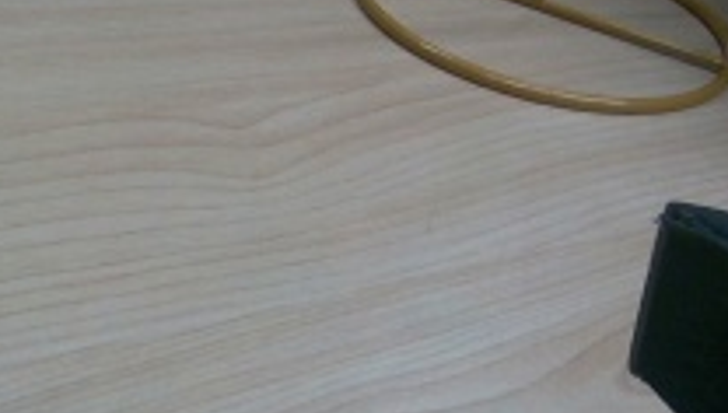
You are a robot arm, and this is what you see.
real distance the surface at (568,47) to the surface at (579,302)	14.5 centimetres
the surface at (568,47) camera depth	31.8 centimetres
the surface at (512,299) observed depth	20.0 centimetres
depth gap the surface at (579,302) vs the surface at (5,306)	4.3 centimetres
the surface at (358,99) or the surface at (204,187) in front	the surface at (204,187)
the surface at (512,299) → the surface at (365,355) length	4.5 centimetres
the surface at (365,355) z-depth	17.5 centimetres
